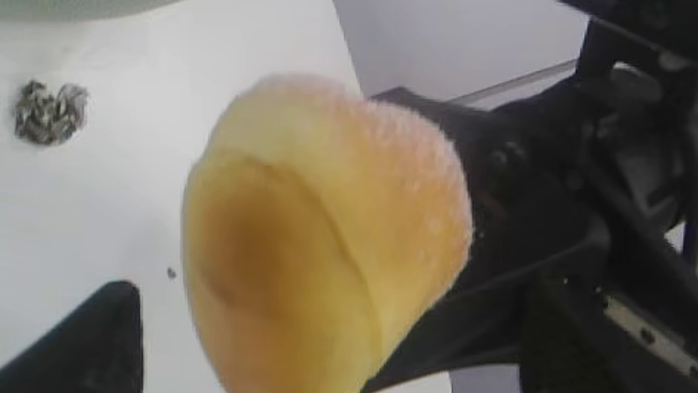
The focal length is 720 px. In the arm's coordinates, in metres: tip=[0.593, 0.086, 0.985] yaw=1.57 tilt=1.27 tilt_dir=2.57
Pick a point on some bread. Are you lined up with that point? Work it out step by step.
Bread: at (328, 209)
Spot straight below the gripper: left of the image
Offset right in the image ≈ 0.001 m
Offset up in the image ≈ 0.024 m
Image right, in the arm's axes = (cos(yaw), sin(yaw)) = (cos(1.57), sin(1.57)) = (0.001, 1.000)
Image up, in the arm's axes = (-sin(yaw), cos(yaw)) = (-1.000, 0.001)
Move = offset right * image right + offset up * image up = 0.001 * (0.001, 1.000) + 0.024 * (-1.000, 0.001) = (-0.024, 0.001) m
Goal = tip + move = (0.593, 0.086) + (-0.024, 0.001) = (0.569, 0.087) m
Length of the move = sqrt((-0.024)^2 + 0.001^2) = 0.024 m
Lined up (within 0.02 m)? 0.024 >= 0.02, so no
